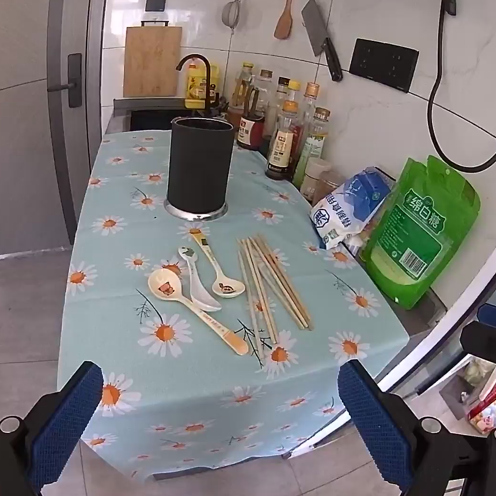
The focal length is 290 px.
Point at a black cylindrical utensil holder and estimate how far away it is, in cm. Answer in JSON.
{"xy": [201, 143], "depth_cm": 41.7}
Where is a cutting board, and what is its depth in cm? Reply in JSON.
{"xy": [151, 49], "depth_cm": 98.5}
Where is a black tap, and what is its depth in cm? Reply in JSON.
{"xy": [207, 105], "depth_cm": 114.4}
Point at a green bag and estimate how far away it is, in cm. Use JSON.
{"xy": [434, 205], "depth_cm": 34.0}
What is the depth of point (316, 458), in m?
1.02
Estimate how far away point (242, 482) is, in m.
0.92
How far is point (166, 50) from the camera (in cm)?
100.6
